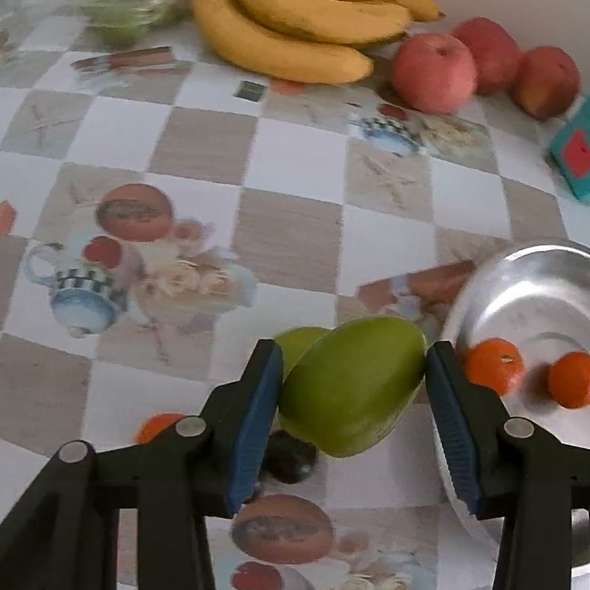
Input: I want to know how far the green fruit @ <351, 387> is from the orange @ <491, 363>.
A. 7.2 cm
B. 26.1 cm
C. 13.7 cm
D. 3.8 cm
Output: C
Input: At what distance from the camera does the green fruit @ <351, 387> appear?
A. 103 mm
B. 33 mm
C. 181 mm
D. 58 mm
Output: A
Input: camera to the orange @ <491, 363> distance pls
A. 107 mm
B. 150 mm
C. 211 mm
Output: C
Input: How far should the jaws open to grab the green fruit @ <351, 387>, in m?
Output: 0.032 m
